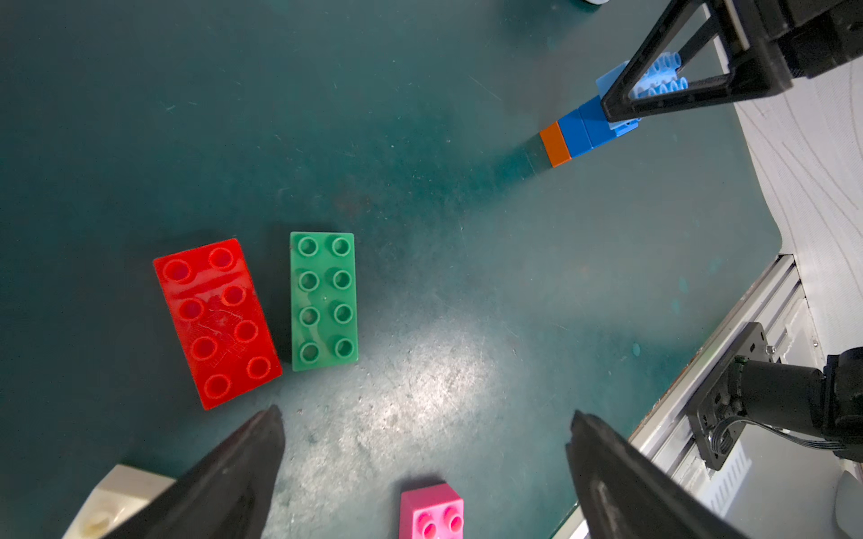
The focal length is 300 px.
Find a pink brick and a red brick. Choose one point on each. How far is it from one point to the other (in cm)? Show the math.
Pink brick: at (431, 510), depth ~ 16.1 cm
Red brick: at (216, 322), depth ~ 13.2 cm
Offset across the image ~ 13.7 cm
Depth offset = 16.1 - 13.2 = 2.9 cm
Distance = sqrt(offset across the image**2 + depth offset**2) = sqrt(13.7**2 + 2.9**2) = 14.0 cm
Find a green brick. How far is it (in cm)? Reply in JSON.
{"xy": [324, 301], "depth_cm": 15.1}
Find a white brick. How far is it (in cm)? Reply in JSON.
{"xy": [119, 502], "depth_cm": 11.2}
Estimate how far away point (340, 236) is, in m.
0.155
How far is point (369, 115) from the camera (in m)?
0.191
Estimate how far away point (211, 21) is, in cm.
15.8
